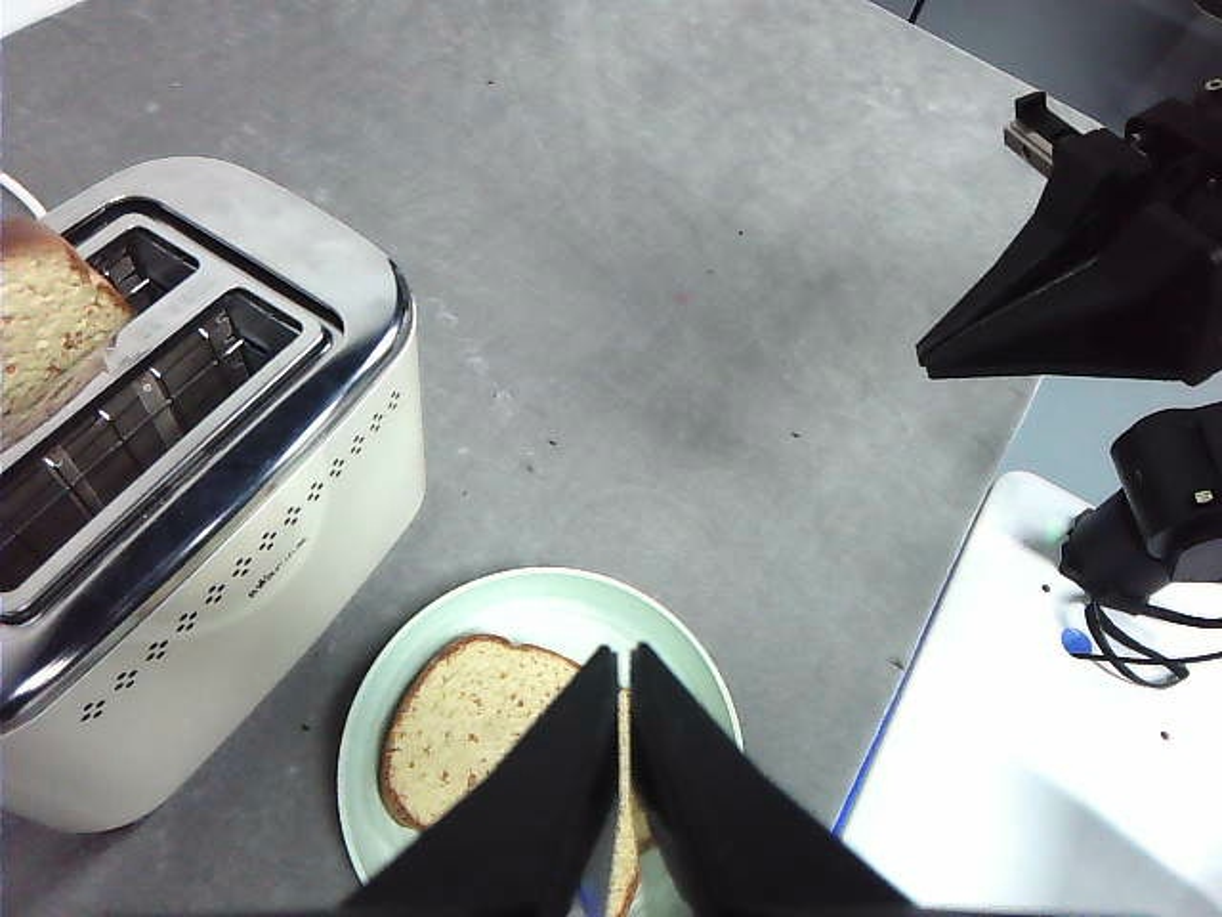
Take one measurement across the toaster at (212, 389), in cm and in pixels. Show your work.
Actual size ~ 27.3 cm
Edge pixels: (212, 159), (212, 753)
Apparent size = 753 - 159 = 594 px
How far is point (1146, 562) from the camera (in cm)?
51.7
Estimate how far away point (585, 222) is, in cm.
66.7
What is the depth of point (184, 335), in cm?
34.7
